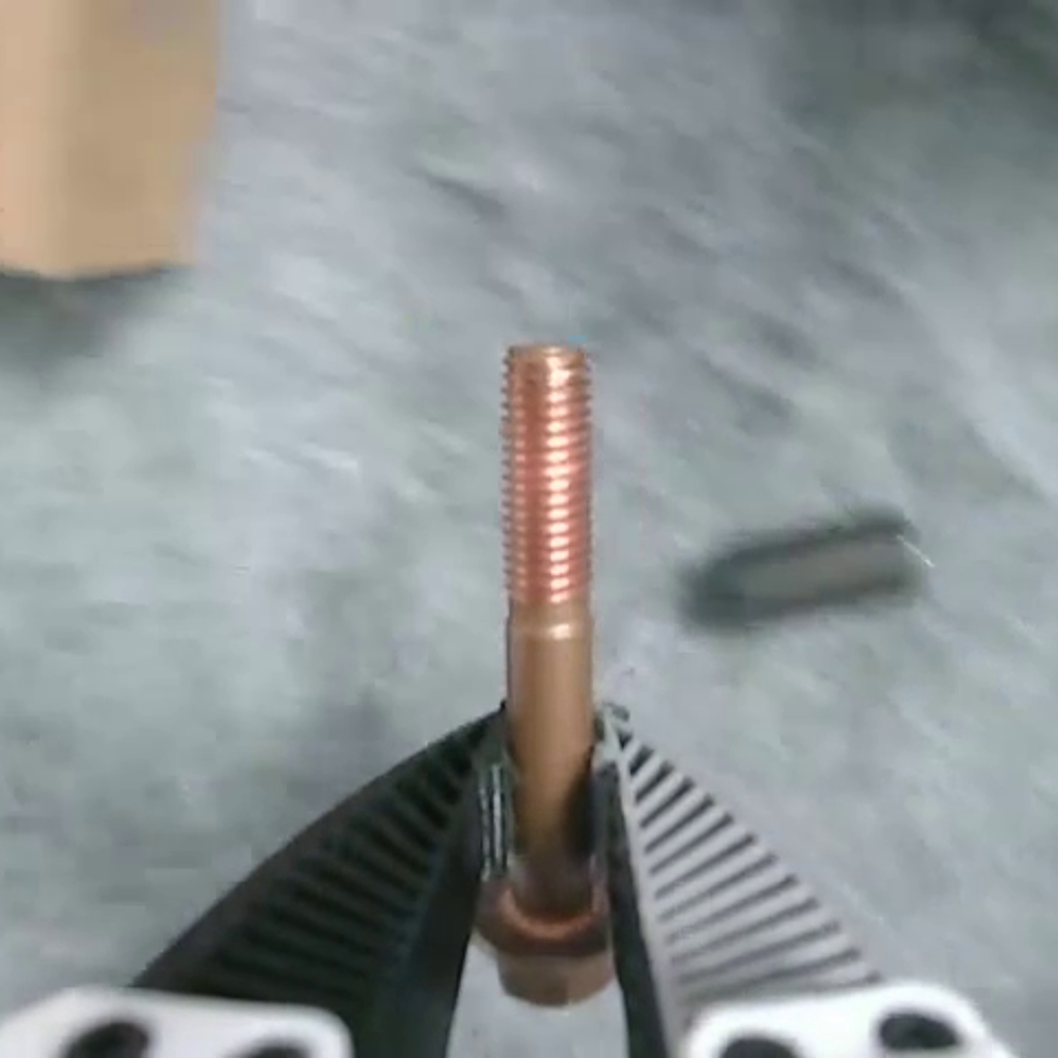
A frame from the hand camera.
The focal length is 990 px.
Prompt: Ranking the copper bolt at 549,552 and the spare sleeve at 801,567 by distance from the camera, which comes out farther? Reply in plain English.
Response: The spare sleeve is the farther one.

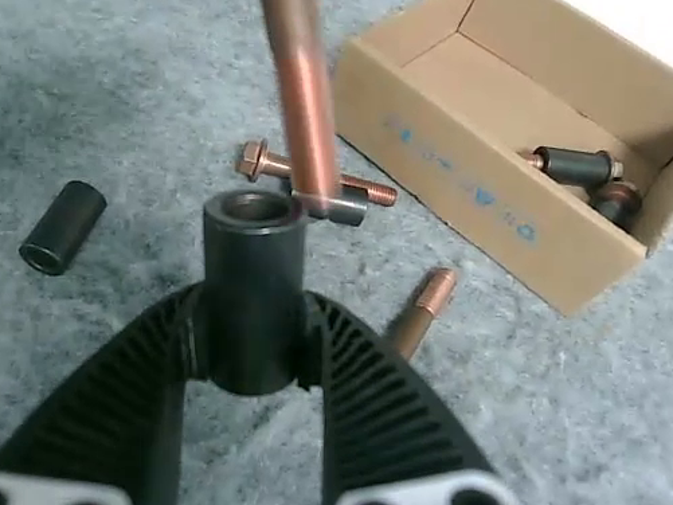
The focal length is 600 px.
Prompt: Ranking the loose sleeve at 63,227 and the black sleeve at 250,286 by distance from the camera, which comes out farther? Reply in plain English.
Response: The loose sleeve is the farther one.

